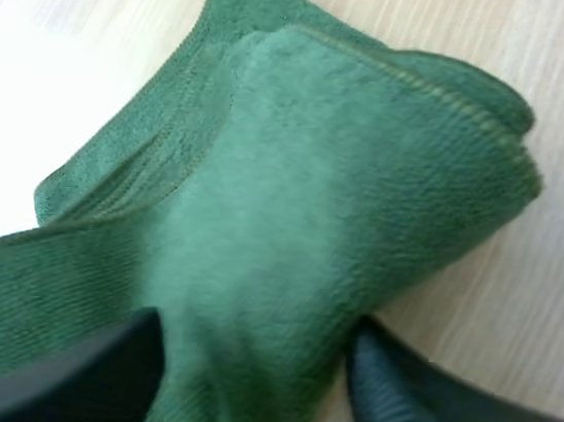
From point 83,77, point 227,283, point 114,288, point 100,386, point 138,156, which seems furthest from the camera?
point 83,77

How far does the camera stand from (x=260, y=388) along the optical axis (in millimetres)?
127

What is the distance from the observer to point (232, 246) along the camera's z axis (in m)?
0.141

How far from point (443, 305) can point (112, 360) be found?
4.27 inches

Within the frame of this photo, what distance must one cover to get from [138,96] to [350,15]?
12.5 centimetres

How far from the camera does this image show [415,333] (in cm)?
14.2

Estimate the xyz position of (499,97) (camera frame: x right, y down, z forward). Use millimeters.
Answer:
(59, -31, 106)

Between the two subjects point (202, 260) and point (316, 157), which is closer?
point (316, 157)

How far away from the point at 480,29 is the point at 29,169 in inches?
11.56

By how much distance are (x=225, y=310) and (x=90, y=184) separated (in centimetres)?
13.1

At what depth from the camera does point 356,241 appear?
0.360 feet

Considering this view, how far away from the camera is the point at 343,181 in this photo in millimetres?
114

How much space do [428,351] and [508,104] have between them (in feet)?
0.282

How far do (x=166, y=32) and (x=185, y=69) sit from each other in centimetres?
7.0

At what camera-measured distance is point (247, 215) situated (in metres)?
0.139

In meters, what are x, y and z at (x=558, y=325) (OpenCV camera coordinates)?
(0.089, 0.037, 0.124)

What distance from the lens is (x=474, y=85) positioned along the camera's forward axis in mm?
105

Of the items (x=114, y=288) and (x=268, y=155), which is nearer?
(x=268, y=155)

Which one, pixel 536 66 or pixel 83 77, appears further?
pixel 83 77

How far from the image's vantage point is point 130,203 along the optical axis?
7.98 inches

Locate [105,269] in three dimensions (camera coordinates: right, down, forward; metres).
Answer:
(-0.070, 0.023, 0.161)

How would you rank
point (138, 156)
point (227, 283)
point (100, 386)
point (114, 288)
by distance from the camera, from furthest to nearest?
point (138, 156), point (114, 288), point (227, 283), point (100, 386)

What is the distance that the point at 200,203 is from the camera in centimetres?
15.6
